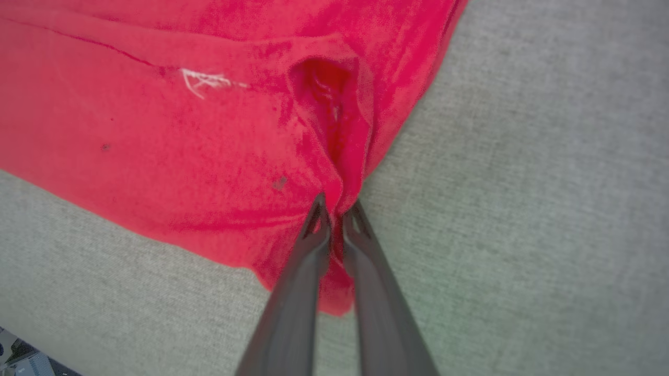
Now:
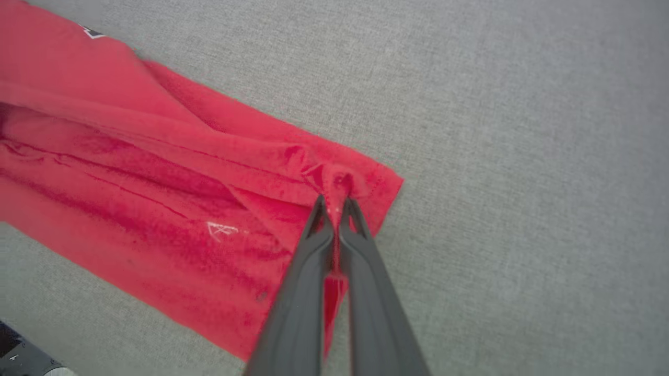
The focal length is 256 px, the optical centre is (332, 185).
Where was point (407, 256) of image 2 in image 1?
[473, 274]
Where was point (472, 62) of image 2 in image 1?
out of view
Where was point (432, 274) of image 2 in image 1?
[510, 297]
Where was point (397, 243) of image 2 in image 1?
[457, 255]
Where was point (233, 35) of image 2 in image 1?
out of view
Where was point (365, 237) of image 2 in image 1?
on the gripper
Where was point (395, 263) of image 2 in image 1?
[453, 285]
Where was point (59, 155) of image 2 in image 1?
out of view
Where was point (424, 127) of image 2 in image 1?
[504, 52]
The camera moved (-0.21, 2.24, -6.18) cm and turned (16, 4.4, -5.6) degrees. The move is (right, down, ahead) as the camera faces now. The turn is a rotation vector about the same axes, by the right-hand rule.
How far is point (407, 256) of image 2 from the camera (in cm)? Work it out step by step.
Match in image 1: (473, 274)
Lens distortion: small
Without the rotation = (473, 274) rotated by (-16, -4.4, 5.6) degrees = (454, 374)
Disparity in y = 374 − 256 = 118 px
Pixels from centre = 374 − 185 = 189 px
Depth = (focal length × move down − pixels from centre × move ahead) ÷ disparity = (256 × 2.24 − 189 × (-6.18)) ÷ 118 = (573.44 − (-1168.02)) ÷ 118 = 1741.46 ÷ 118 = 14.8 cm
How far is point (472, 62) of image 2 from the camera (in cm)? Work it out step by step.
Match in image 1: out of view, so can't triangulate
Depth by eye ≈ 17.9 cm
